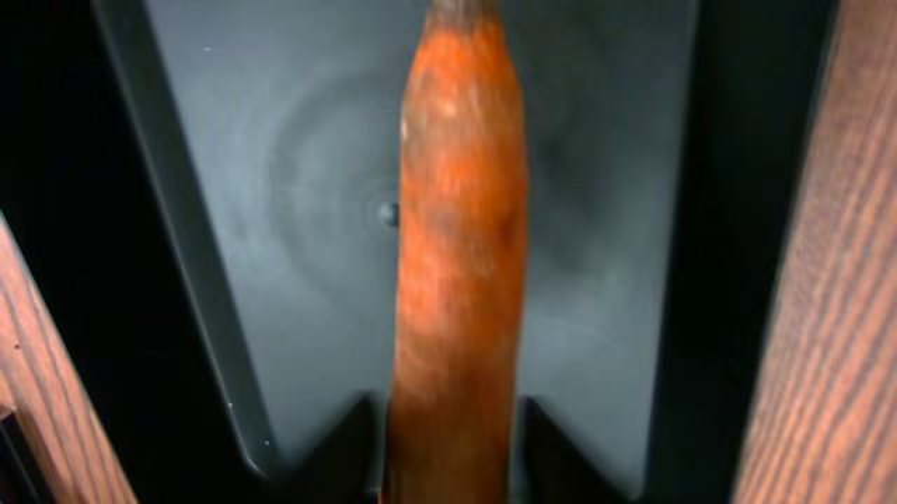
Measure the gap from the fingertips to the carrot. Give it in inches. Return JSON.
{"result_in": 0.9}

